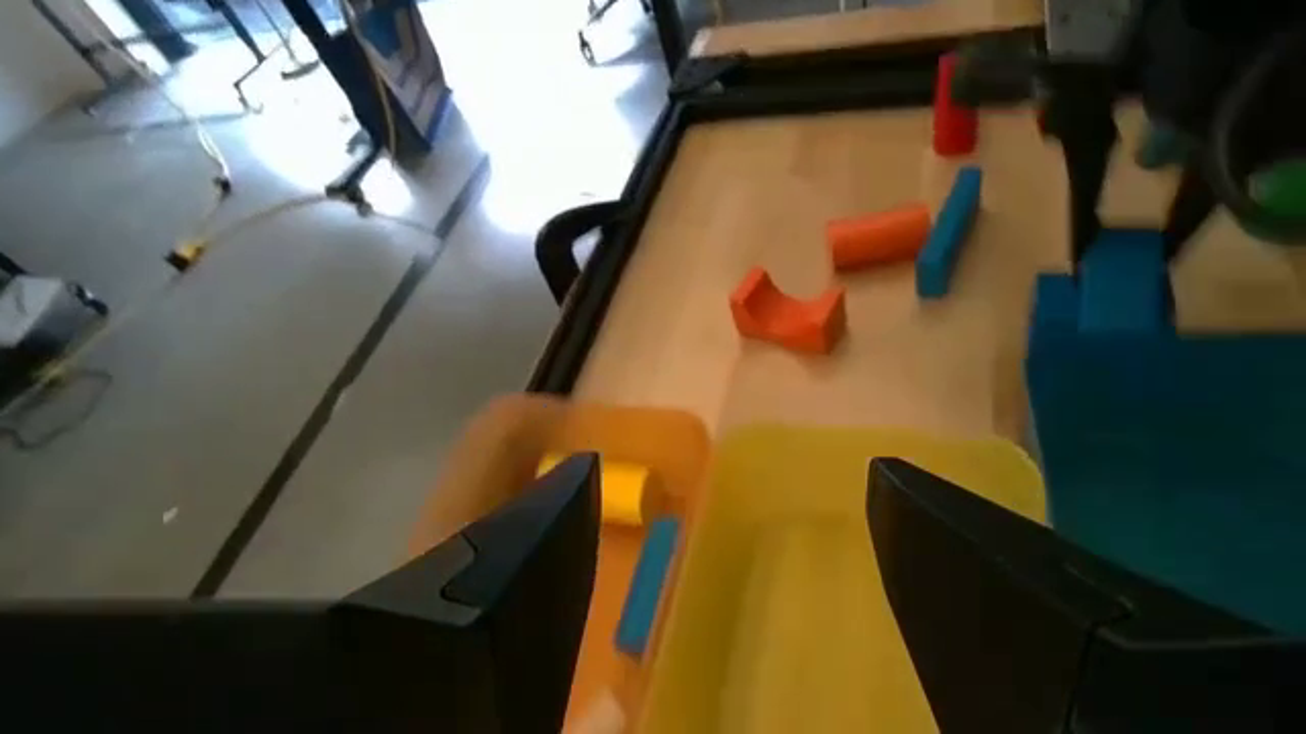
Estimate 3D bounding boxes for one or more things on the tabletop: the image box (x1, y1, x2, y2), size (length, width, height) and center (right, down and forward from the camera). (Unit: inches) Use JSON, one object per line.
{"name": "orange arch block", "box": [731, 267, 847, 355], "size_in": [2.4, 1.2, 1.2], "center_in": [3.2, -1.2, 15.4]}
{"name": "orange cylinder block", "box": [826, 204, 931, 271], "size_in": [2.3, 0.8, 1.1], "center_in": [5.5, -3.1, 16.1]}

